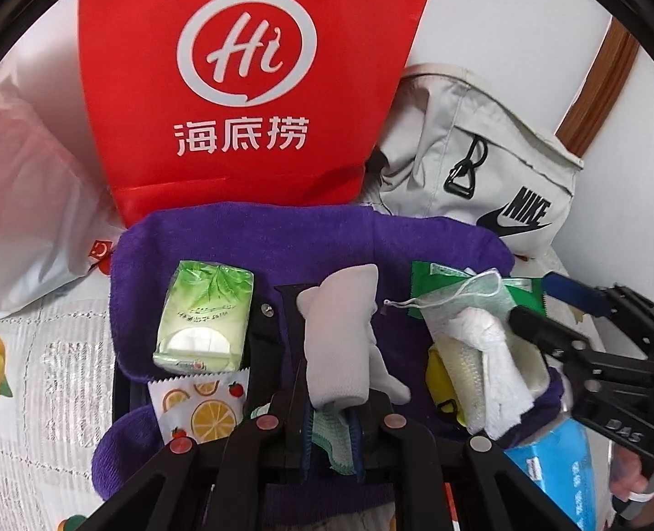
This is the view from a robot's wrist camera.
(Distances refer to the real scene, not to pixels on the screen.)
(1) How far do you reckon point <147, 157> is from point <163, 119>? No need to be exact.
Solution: roughly 3 cm
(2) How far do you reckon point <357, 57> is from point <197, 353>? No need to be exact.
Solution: roughly 21 cm
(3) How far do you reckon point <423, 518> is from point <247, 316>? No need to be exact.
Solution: roughly 15 cm
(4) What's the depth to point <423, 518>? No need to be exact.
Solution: roughly 4 cm
